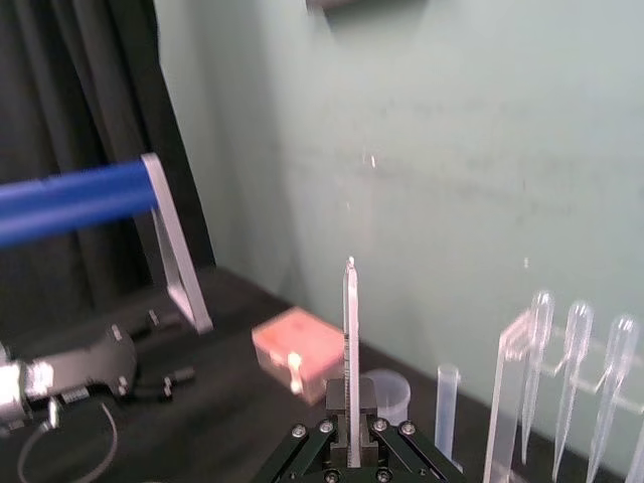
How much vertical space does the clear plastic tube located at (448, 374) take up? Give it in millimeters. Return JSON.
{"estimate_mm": 132}
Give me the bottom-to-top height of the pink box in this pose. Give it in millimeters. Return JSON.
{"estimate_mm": 53}
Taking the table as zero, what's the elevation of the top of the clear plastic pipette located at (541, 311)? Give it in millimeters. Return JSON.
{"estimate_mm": 220}
